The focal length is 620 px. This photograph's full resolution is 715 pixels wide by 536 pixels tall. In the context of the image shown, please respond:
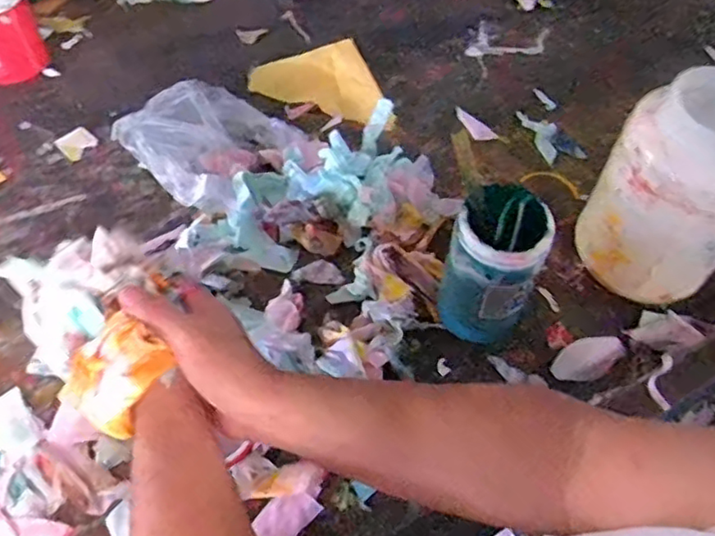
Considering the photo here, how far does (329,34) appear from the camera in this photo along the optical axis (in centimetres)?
105.0

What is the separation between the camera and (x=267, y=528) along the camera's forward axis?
573mm

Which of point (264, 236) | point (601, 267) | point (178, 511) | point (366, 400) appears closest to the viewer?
point (178, 511)

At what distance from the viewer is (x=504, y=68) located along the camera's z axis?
933 millimetres

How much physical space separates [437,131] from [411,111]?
9.1cm

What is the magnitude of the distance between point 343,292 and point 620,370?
0.323 metres

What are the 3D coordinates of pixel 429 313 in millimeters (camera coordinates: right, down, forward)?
(81, 51, 690)

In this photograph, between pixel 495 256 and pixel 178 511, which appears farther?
pixel 495 256

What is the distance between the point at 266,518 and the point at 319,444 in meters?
0.169

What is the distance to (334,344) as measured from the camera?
644mm

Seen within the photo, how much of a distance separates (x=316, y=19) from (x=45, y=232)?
0.575 meters

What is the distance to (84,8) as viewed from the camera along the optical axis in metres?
1.005

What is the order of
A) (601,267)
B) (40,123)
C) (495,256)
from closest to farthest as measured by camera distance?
(495,256)
(601,267)
(40,123)

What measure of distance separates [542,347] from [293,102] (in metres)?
0.496

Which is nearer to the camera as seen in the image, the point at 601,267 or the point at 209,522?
the point at 209,522

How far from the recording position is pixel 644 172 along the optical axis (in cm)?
58.9

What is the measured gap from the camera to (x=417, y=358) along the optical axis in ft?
2.199

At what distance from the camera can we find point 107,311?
491mm

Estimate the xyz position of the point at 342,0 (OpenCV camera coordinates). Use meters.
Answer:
(-0.026, -0.465, 1.076)

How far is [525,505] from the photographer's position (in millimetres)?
430

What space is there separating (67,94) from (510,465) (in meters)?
0.806

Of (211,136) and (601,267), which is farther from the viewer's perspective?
(211,136)

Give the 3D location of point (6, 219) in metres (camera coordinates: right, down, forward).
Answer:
(-0.424, -0.059, 0.777)
